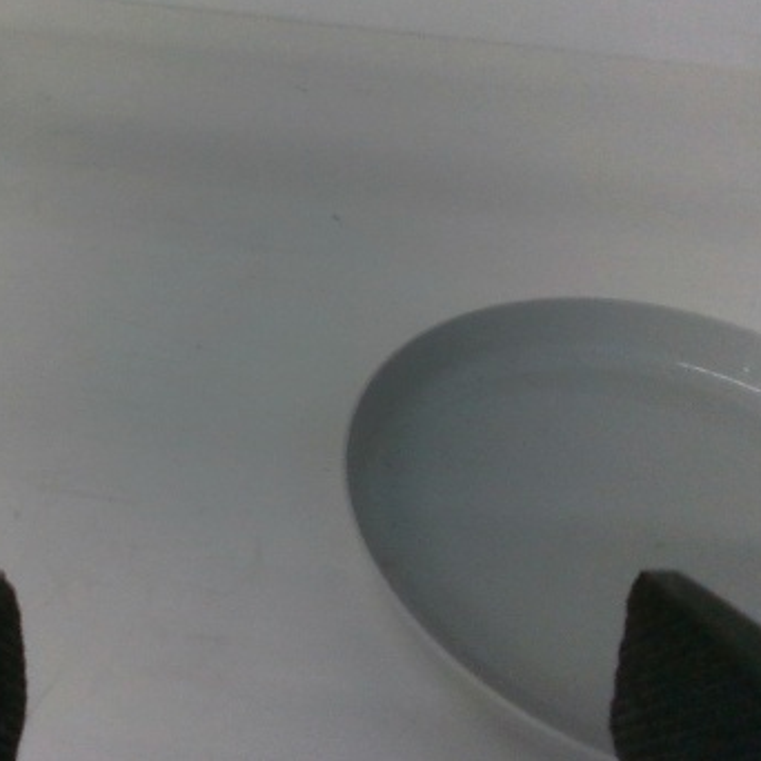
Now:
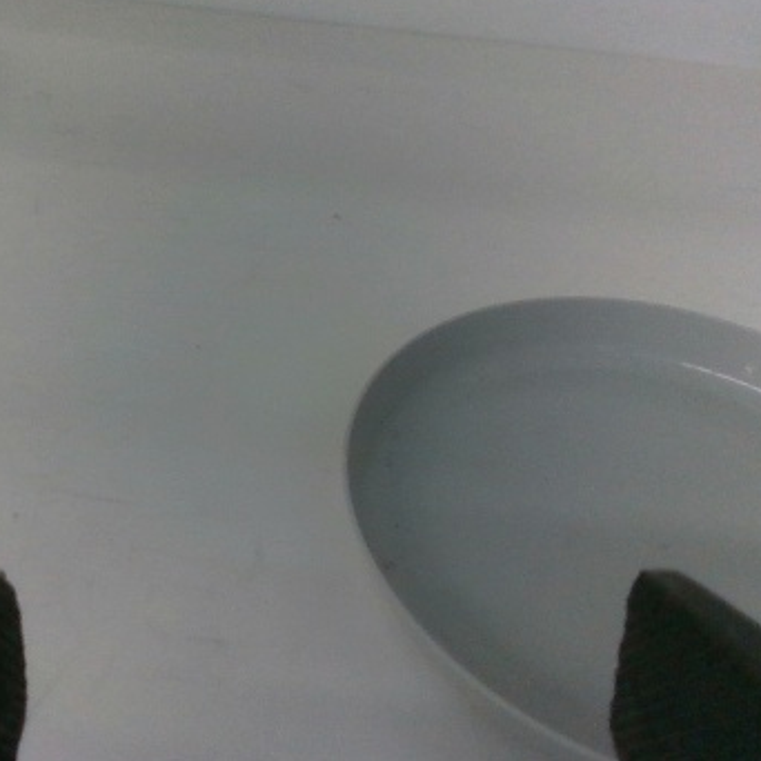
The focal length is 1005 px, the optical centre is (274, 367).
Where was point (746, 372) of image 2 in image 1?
[743, 372]
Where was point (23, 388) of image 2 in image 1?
[23, 388]
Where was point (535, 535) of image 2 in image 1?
[533, 534]
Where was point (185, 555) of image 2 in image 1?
[185, 554]
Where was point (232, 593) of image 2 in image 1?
[231, 591]
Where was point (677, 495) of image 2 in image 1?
[674, 494]
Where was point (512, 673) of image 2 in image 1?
[510, 671]
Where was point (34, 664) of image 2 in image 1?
[34, 662]
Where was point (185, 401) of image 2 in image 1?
[185, 401]
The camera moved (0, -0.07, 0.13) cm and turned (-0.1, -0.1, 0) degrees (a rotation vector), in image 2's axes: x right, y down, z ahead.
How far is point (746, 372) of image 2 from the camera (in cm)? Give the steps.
In image 1: (743, 372)
Lens distortion: small
Without the rotation = (743, 372) rotated by (0.1, 0.1, 0) degrees = (745, 370)
Parallax in y = 370 − 372 = -2 px, too small to triangulate
Estimated depth ≈ 34.2 cm
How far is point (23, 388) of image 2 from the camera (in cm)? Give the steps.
In image 1: (23, 388)
Lens distortion: small
Without the rotation = (23, 388) rotated by (0.1, 0.1, 0) degrees = (25, 386)
Parallax in x = 25 − 23 = 2 px, too small to triangulate
Estimated depth ≈ 33.1 cm
